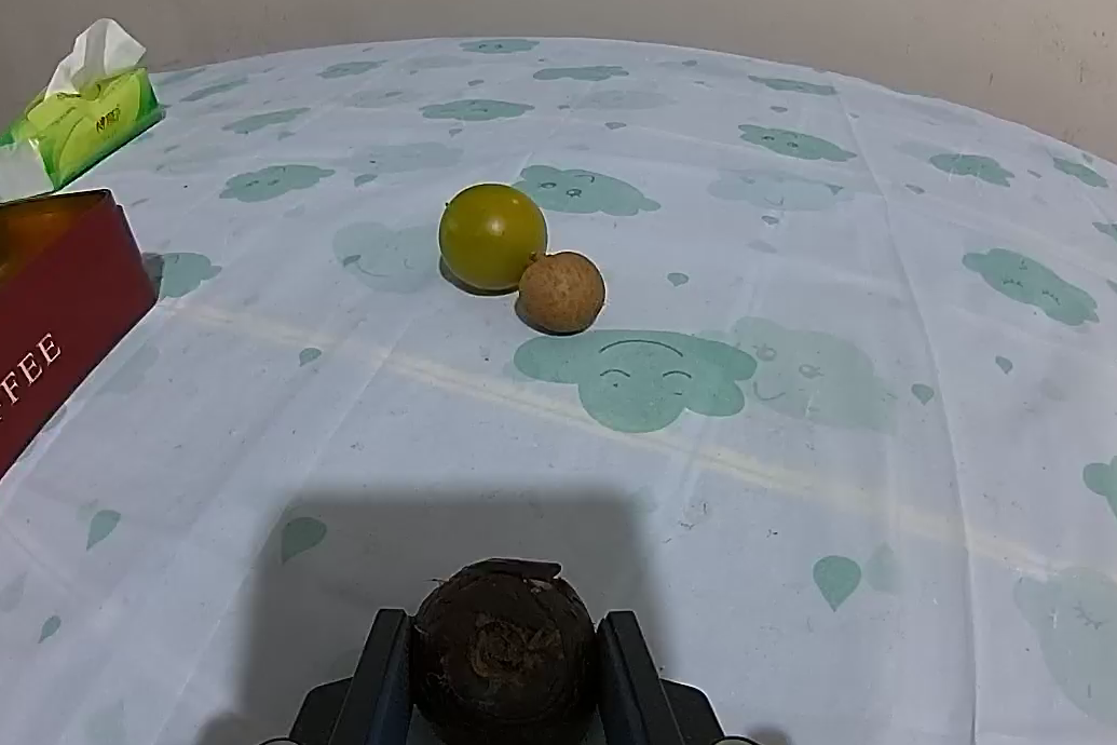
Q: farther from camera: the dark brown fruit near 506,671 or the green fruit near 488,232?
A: the green fruit
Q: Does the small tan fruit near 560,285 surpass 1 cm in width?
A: yes
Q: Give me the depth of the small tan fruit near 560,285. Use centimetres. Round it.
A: approx. 19 cm
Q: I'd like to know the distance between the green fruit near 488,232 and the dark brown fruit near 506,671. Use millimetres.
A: approx. 142 mm
